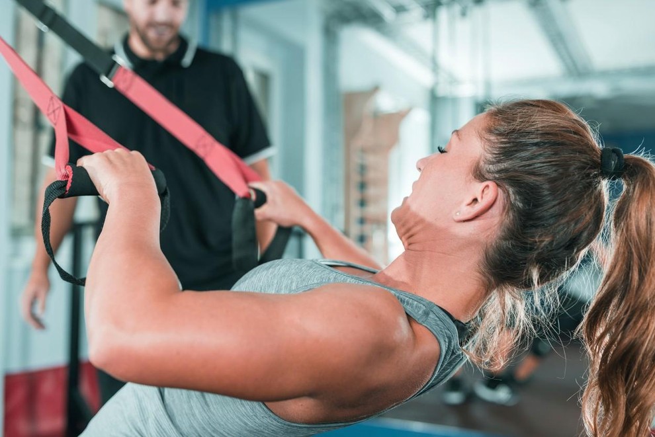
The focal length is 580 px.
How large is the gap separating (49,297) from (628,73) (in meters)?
3.20

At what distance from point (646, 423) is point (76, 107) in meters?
1.35

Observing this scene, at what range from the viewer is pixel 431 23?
121 inches

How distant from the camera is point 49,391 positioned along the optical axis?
7.94 ft

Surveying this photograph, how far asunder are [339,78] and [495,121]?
2472mm

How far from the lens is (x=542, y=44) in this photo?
137 inches

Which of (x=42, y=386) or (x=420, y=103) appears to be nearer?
(x=42, y=386)

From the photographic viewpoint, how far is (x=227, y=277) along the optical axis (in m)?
1.40

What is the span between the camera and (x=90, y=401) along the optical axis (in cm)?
265

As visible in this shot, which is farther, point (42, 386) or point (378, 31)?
point (378, 31)

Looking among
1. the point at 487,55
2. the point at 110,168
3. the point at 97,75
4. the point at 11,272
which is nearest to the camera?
the point at 110,168

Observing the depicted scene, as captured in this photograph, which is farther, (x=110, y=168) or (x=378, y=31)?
(x=378, y=31)

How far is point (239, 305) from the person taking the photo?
0.62 metres

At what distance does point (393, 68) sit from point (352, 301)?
9.06ft

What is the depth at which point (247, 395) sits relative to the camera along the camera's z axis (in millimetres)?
633

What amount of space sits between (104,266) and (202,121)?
0.92m

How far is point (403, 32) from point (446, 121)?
613 millimetres

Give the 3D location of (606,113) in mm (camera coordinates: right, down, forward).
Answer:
(1794, -677, 3760)

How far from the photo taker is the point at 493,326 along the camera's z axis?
1.07 m

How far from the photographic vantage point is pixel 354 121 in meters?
3.25

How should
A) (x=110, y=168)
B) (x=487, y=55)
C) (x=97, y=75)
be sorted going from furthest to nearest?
(x=487, y=55)
(x=97, y=75)
(x=110, y=168)

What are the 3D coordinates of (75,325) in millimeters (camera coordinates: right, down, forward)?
(-958, 407, 2219)

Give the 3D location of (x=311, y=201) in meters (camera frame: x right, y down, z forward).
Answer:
(-0.09, -0.10, 3.24)
